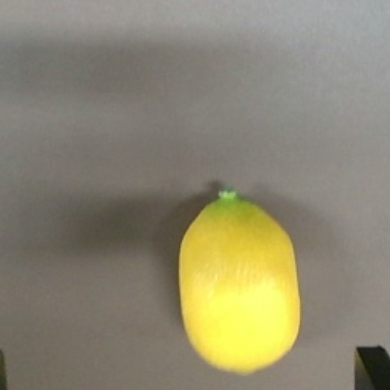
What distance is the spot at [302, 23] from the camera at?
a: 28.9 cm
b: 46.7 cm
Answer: a
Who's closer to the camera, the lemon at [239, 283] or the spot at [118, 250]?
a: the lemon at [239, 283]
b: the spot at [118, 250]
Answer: a
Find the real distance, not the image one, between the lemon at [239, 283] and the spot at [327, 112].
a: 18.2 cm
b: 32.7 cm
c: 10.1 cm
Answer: c
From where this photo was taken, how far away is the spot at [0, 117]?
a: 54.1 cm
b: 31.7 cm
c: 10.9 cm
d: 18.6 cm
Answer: b
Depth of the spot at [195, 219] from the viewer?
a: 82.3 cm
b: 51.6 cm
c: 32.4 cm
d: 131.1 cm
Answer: c
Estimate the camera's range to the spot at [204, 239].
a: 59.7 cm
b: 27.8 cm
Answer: b
